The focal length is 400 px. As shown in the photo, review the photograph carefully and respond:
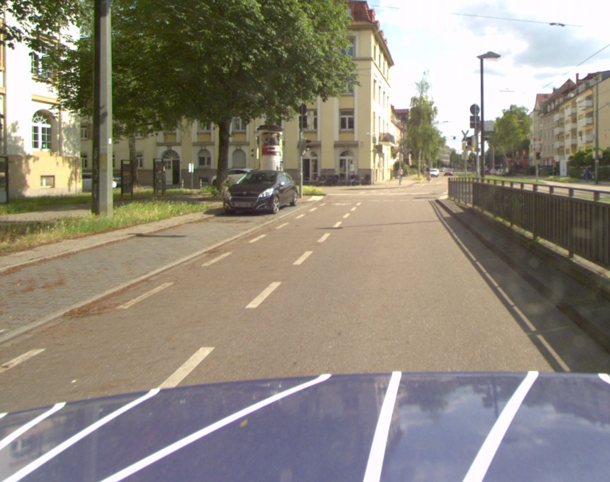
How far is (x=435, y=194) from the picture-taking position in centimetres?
2249

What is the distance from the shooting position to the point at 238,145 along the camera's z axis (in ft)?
135

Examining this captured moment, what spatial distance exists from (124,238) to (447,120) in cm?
5213

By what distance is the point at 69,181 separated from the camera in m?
27.8

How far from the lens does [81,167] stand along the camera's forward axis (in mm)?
28556

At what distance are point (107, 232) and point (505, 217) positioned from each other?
9.32 meters

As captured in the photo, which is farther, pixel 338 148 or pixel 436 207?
pixel 338 148

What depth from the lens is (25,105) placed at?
24510mm

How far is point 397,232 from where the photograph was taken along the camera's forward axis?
10.2 meters

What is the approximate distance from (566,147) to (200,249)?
8073 centimetres

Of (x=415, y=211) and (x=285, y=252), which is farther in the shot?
(x=415, y=211)

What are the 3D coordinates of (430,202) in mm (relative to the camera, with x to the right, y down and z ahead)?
(5604, -1610, 17123)

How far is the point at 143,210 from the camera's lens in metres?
15.5

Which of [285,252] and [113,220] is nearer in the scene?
[285,252]

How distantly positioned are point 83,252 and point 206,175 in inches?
1356

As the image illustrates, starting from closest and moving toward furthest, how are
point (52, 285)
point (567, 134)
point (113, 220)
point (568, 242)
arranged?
point (568, 242) → point (52, 285) → point (113, 220) → point (567, 134)

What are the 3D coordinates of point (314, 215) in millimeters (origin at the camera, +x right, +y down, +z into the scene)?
(456, -914, 14522)

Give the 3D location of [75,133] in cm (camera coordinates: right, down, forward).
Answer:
(-1355, -685, 2789)

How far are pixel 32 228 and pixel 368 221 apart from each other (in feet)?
27.6

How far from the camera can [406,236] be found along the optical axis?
9644mm

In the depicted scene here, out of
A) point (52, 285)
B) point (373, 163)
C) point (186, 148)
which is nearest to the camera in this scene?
point (52, 285)

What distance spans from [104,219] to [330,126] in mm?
28613

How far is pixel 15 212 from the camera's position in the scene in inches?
609
